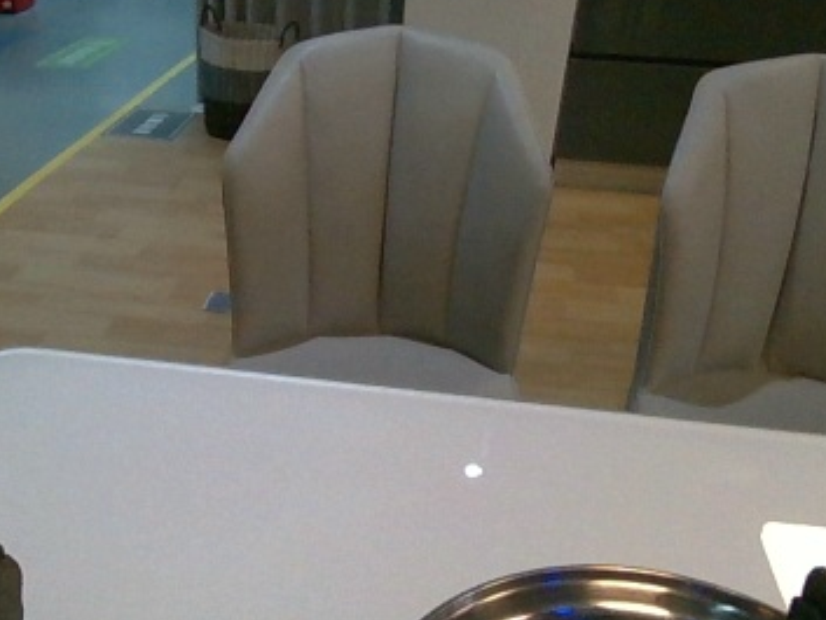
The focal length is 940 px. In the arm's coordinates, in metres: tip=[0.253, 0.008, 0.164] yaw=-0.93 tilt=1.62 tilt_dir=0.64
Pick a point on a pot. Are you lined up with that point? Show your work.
Pot: pixel (553, 590)
Spot straight below the gripper: below the picture
Error right in the picture ~ 0.101 m
Error up in the picture ~ 0.241 m
Picture right, in the arm's axes = (cos(yaw), sin(yaw)) = (cos(-0.93), sin(-0.93)) = (0.598, -0.802)
Picture up, in the arm's axes = (-sin(yaw), cos(yaw)) = (0.802, 0.598)
Move = error right * picture right + error up * picture up = 0.101 * (0.598, -0.802) + 0.241 * (0.802, 0.598) = (0.254, 0.063) m
Goal = tip + move = (0.253, 0.008) + (0.254, 0.063) = (0.507, 0.071) m
Distance to move = sqrt(0.254**2 + 0.063**2) = 0.262 m
Lined up (within 0.02 m)? 0.262 >= 0.02, so no
